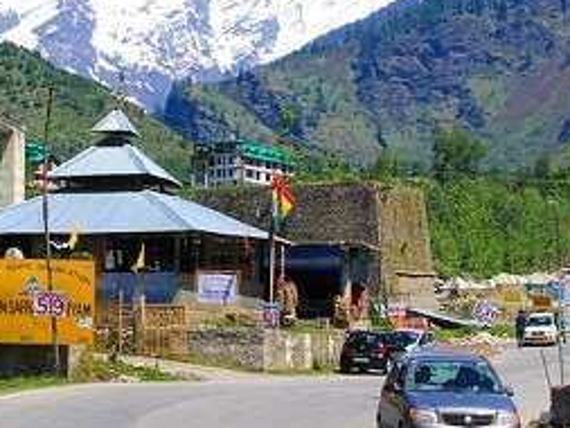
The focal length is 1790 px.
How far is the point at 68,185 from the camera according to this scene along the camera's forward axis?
74.4m

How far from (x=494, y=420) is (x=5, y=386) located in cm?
2365

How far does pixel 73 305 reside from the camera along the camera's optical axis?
50.8 m

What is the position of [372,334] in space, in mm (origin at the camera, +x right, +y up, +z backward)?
(2893, -3987, -60128)

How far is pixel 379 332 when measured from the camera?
60993 mm

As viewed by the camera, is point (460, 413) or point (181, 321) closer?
point (460, 413)

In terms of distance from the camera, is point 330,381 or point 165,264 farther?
point 165,264

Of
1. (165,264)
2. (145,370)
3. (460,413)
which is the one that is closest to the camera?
(460,413)

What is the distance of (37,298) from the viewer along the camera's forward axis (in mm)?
50126

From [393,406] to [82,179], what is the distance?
4688 centimetres

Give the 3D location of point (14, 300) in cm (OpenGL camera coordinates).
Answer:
(-763, -246, -5043)

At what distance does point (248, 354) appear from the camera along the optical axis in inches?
2308

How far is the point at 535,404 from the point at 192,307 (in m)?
21.6

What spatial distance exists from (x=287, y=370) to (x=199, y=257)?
11.8 meters

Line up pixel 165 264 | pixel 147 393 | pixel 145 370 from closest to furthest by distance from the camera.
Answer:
pixel 147 393 < pixel 145 370 < pixel 165 264

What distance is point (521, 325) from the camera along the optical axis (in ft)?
261

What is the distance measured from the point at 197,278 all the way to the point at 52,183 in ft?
35.3

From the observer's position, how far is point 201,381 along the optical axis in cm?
5243

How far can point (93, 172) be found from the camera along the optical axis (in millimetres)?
72900

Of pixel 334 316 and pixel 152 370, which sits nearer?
pixel 152 370

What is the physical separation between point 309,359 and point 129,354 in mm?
6999

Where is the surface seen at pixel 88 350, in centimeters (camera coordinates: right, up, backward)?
(-563, -392, -5146)

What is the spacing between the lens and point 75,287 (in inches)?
2003
